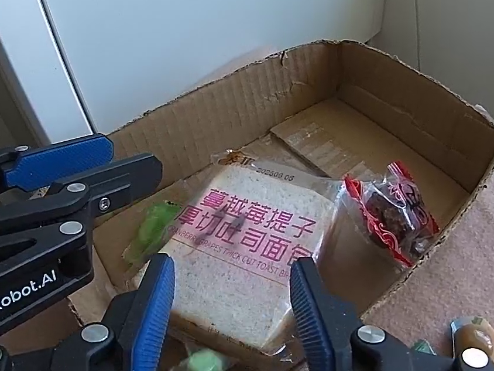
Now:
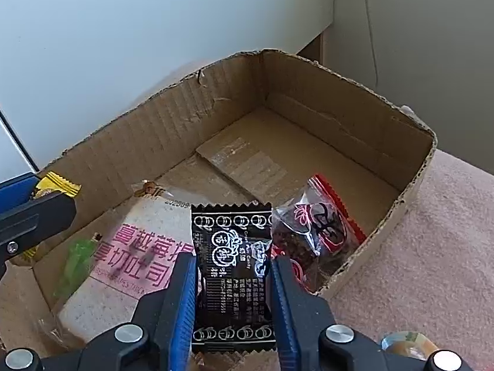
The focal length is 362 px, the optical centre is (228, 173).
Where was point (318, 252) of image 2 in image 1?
[412, 227]
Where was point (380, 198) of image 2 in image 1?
[447, 192]
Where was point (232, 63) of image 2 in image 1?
[312, 49]
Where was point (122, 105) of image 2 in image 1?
[188, 83]
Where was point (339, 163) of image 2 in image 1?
[408, 156]
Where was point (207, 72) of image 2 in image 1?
[290, 55]
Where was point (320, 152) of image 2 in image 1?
[390, 144]
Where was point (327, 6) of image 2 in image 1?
[378, 14]
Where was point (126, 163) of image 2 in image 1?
[204, 133]
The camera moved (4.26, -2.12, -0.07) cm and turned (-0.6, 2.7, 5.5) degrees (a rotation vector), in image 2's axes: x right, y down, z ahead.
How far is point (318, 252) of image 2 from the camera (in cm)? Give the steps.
In image 1: (412, 227)
Lens distortion: too large to triangulate
Estimated depth ≈ 16.6 cm
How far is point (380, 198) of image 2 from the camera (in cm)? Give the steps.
In image 1: (447, 192)
Lens distortion: too large to triangulate
Estimated depth ≈ 23.9 cm
